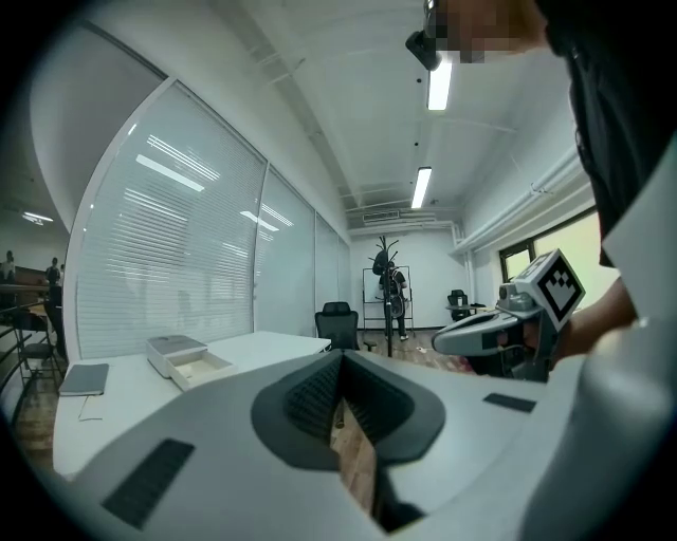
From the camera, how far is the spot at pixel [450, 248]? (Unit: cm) I'd estimate 341.5 centimeters.
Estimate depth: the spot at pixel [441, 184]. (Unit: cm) About 278.5 centimeters from the camera.
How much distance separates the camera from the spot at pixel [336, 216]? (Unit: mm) Estimated at 3187 millimeters.
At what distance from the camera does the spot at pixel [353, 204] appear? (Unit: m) Estimated at 3.871 meters.
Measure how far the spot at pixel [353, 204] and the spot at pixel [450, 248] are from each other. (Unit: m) About 2.639 meters.
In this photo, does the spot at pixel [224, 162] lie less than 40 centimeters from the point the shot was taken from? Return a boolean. False
